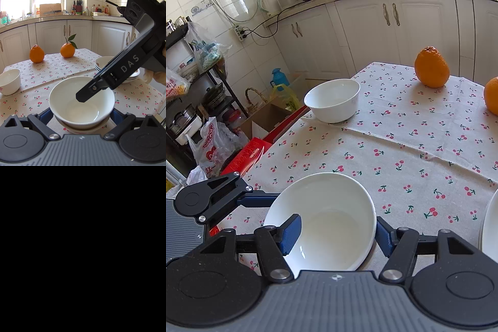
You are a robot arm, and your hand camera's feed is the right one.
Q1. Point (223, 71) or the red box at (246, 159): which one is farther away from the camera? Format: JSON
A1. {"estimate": "point (223, 71)"}

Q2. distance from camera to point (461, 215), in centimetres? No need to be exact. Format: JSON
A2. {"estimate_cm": 19}

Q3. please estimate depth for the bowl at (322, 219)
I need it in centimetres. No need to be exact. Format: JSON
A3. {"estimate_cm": 17}

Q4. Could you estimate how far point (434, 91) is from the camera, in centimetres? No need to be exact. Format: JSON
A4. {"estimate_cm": 35}

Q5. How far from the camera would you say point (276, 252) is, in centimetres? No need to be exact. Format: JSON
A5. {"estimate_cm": 7}

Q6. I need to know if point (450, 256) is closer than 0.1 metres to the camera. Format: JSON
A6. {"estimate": true}

